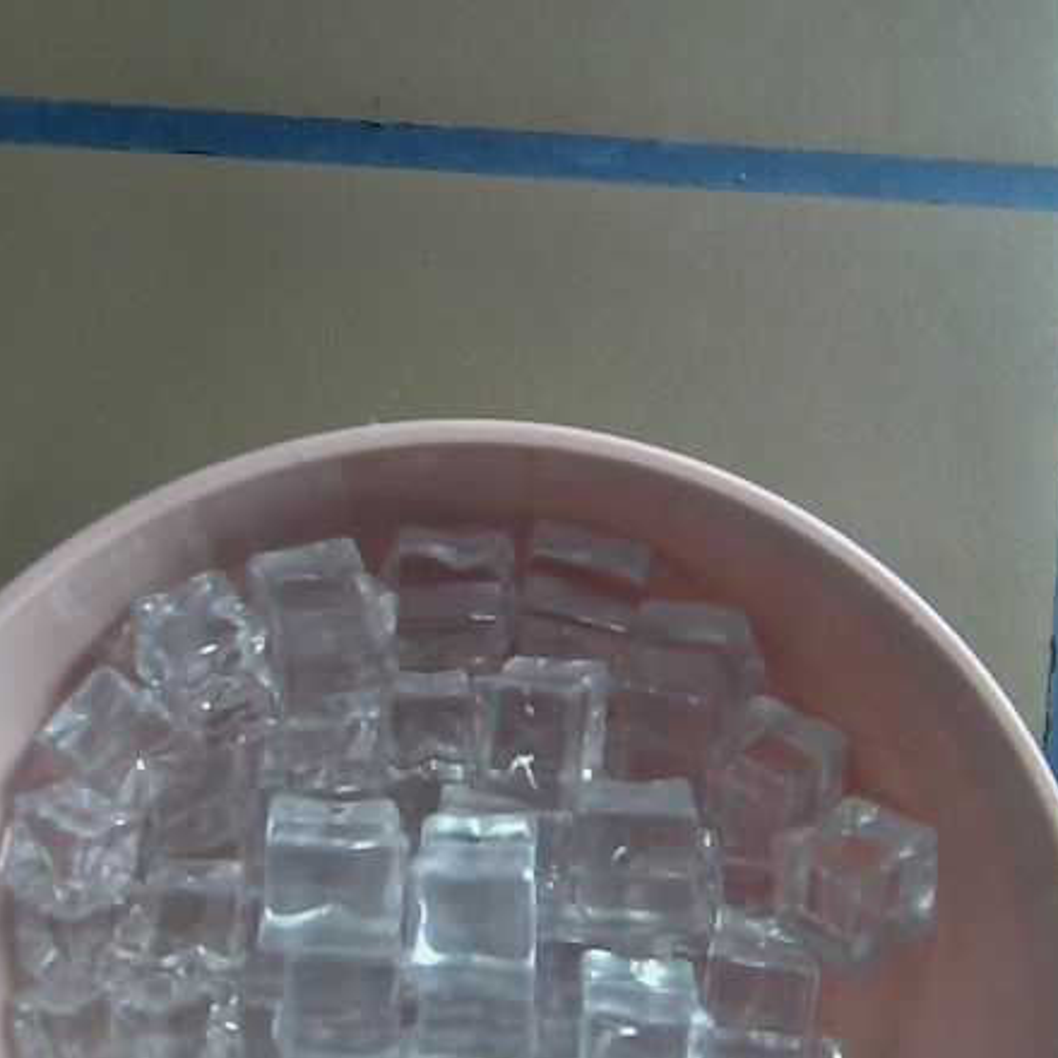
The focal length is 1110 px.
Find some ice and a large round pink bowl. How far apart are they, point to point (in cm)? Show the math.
Ice: pixel (852, 871), depth ≈ 20.8 cm
Large round pink bowl: pixel (982, 1039), depth ≈ 19.5 cm
Difference in the image plane ≈ 3.2 cm
Depth difference = 20.8 - 19.5 = 1.3 cm
Total distance = √(difference in the image plane² + depth difference²) = √(3.2² + 1.3²) = 3.5 cm
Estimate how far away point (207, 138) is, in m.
0.251
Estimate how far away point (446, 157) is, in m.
0.255
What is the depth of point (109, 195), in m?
0.251
